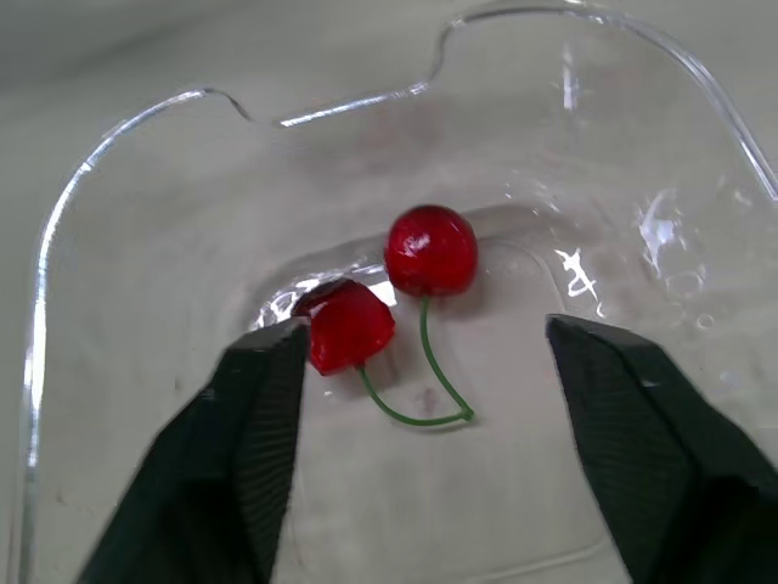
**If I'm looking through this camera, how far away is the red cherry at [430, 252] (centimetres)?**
Roughly 15.0 cm.

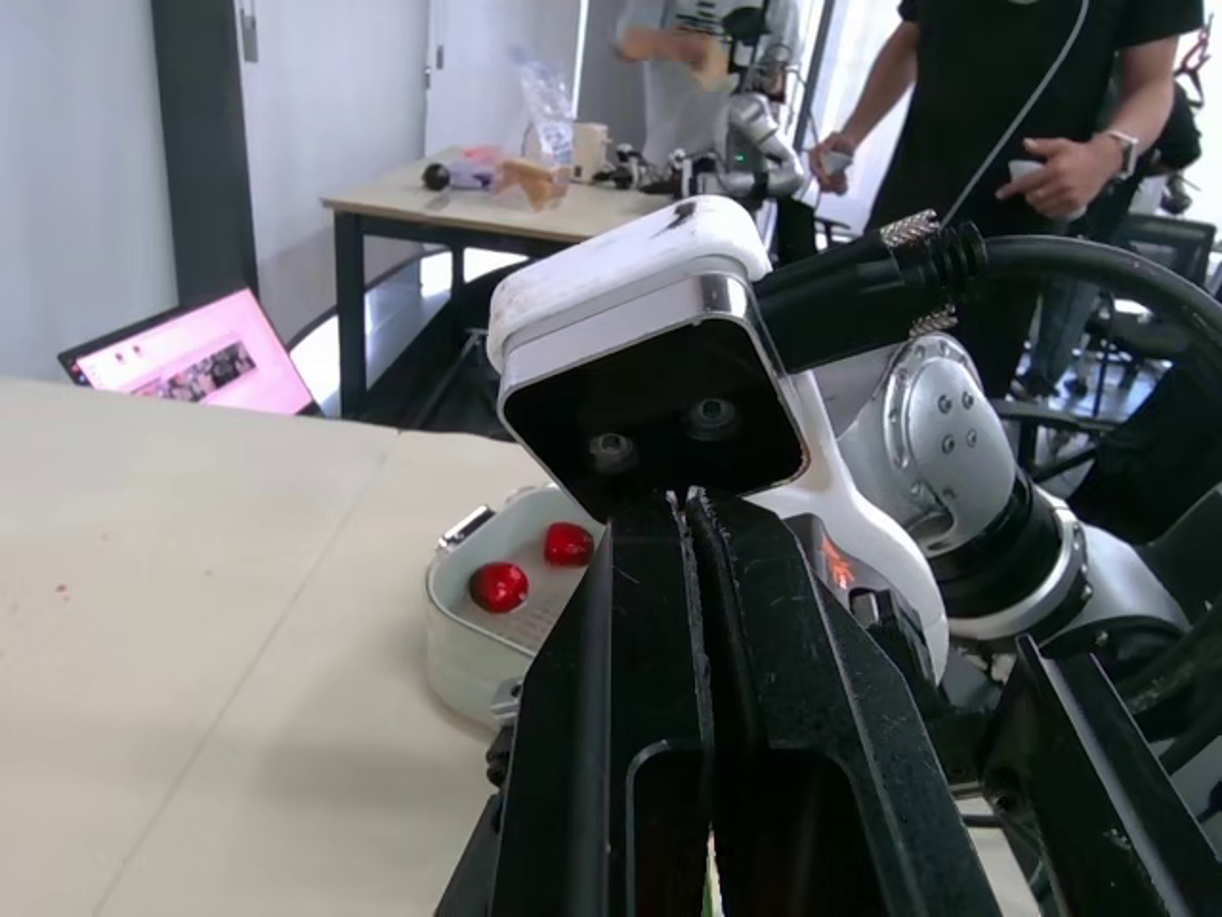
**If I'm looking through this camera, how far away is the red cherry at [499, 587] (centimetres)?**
Roughly 40.0 cm.

